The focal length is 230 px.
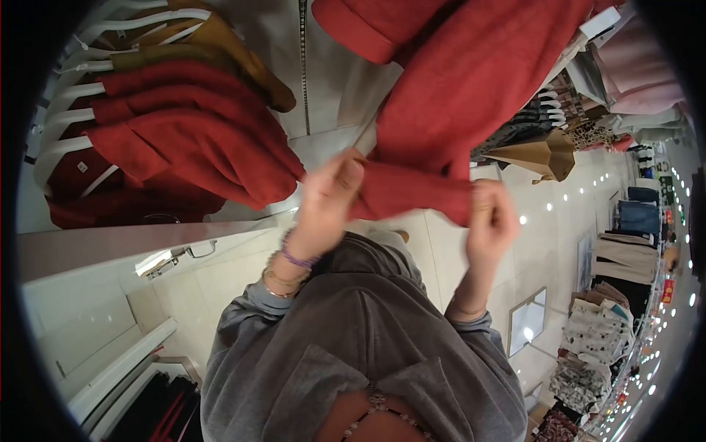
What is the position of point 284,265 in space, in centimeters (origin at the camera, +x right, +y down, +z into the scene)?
(-9.1, 4.5, 25.4)

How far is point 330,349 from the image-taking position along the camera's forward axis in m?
0.199

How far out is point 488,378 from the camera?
0.598ft

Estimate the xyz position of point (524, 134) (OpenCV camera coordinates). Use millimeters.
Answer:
(639, -363, 663)

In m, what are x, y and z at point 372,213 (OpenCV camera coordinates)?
(0.009, -0.012, 0.200)

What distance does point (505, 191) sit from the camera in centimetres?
17.5

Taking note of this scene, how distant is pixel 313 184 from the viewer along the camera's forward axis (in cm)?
18.5

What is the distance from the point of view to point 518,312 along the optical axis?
2.018 meters

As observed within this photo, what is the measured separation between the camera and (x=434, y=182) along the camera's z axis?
0.185m

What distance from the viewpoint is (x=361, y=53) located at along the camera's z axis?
132mm

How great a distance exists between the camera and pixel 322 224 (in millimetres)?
192

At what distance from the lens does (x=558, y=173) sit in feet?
2.092
